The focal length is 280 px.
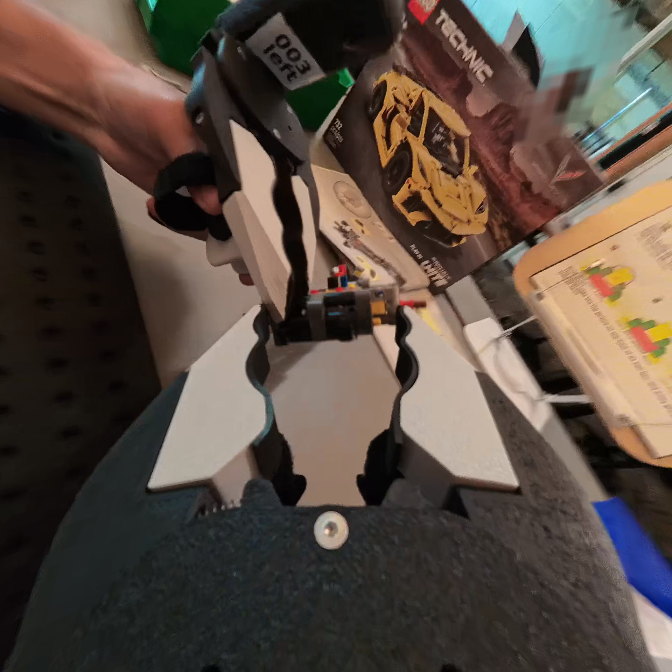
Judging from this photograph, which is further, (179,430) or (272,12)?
(272,12)

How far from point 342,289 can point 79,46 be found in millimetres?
216

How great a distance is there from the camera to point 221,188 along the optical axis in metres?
0.137

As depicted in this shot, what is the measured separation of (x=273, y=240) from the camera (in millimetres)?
141

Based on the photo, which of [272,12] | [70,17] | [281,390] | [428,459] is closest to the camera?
[428,459]

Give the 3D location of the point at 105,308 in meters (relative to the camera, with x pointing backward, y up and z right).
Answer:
(-0.194, 0.019, -0.158)

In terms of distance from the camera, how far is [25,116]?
0.218 meters

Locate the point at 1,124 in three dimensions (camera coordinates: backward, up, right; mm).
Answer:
(-206, 155, -244)

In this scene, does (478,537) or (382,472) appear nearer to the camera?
(478,537)

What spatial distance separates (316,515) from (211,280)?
26.7cm

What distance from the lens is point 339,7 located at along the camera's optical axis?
13.7cm

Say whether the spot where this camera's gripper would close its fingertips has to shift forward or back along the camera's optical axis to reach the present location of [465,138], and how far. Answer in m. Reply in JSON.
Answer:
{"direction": "forward", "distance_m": 0.266}

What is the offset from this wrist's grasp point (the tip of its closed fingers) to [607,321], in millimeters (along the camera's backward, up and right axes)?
(-241, 6, 379)

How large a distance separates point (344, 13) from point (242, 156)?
0.283 ft

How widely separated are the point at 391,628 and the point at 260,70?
24.5 centimetres

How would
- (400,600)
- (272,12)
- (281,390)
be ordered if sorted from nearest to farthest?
(400,600) < (272,12) < (281,390)

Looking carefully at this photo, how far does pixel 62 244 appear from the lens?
7.69 inches

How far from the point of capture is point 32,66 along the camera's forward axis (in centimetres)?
17.2

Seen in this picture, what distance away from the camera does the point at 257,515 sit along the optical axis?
0.052 metres

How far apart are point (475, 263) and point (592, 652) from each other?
499 millimetres

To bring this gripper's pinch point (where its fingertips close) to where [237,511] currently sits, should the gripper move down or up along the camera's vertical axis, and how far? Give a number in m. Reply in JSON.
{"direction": "down", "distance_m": 0.048}

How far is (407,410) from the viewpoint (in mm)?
78

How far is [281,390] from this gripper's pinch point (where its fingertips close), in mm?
140

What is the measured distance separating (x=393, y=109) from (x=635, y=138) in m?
1.272

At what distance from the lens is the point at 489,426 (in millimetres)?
73

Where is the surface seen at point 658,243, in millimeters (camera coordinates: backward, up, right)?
(-376, 124, 430)

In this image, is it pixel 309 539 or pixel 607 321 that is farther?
pixel 607 321
